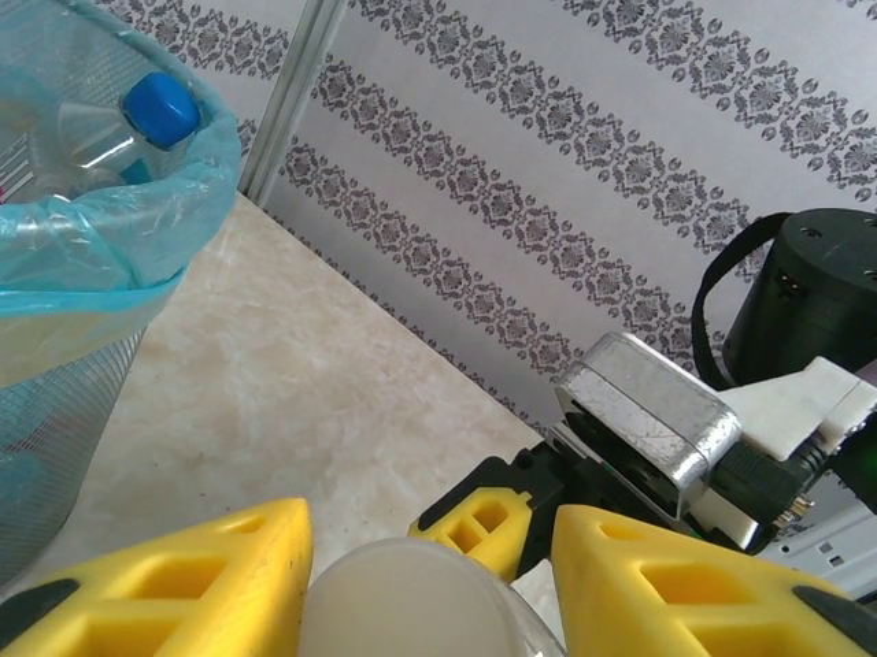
Prompt: Which direction, right or left, do you sweep the blue-capped bottle located at (84, 149) to get it closer to the gripper, as the camera sees it?
Response: right

Prompt: If this photo were flipped left-to-right, on which side would the blue-capped bottle located at (84, 149) appear, right or left?
Response: right

